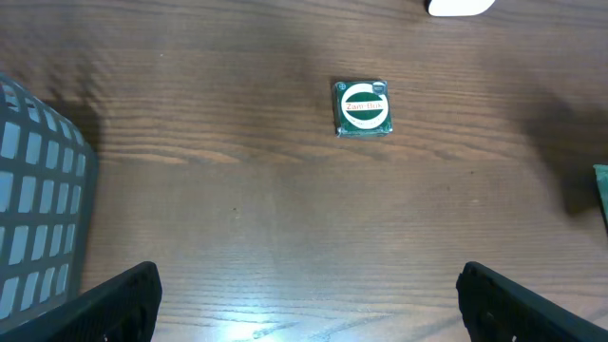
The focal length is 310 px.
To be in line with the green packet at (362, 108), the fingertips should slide 6.5 cm to the right.
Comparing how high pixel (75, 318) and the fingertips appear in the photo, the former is lower.
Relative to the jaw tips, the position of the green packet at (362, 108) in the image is higher.
